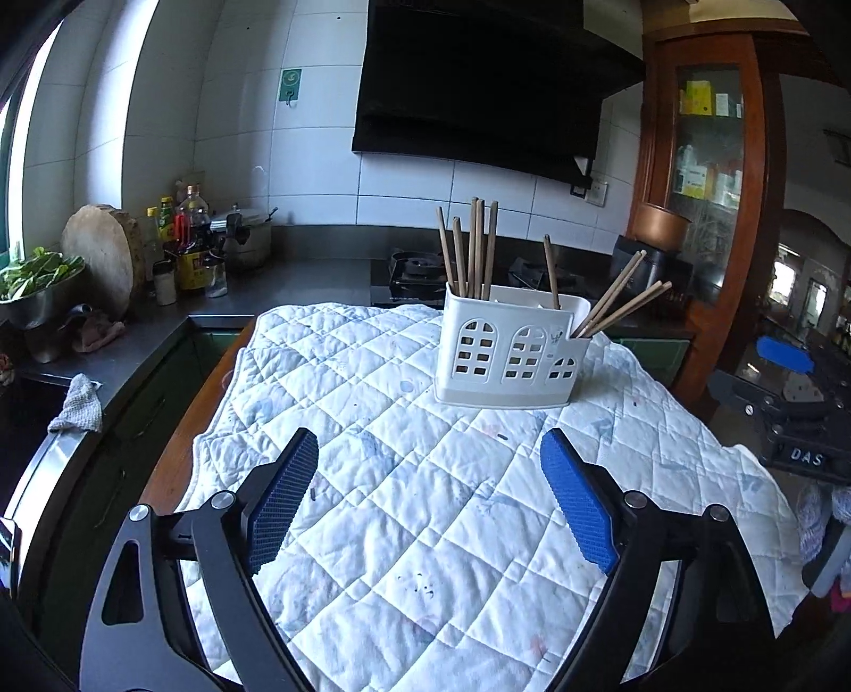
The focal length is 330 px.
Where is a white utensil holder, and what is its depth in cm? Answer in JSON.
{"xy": [506, 349], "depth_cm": 37.4}
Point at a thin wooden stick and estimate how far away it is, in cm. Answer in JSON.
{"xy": [492, 229], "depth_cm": 30.6}
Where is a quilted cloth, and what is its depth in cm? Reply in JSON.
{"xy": [430, 563], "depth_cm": 21.8}
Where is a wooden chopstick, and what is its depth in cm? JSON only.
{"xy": [657, 289], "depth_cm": 30.1}
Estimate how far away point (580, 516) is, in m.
0.079
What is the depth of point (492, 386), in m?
0.400
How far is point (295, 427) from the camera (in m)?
0.340
